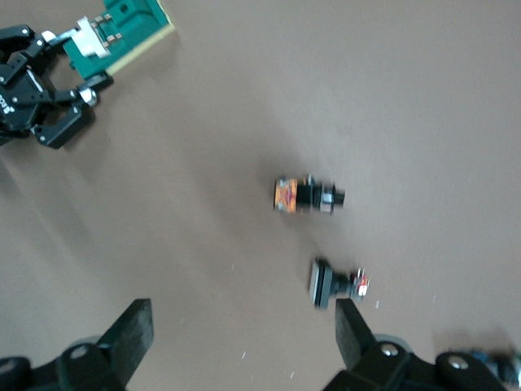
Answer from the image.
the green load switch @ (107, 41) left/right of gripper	left
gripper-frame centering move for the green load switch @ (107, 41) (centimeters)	left 15.8 and up 20.9
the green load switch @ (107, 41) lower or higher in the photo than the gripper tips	higher
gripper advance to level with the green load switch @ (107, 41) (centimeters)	20.7
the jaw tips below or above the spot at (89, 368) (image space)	above
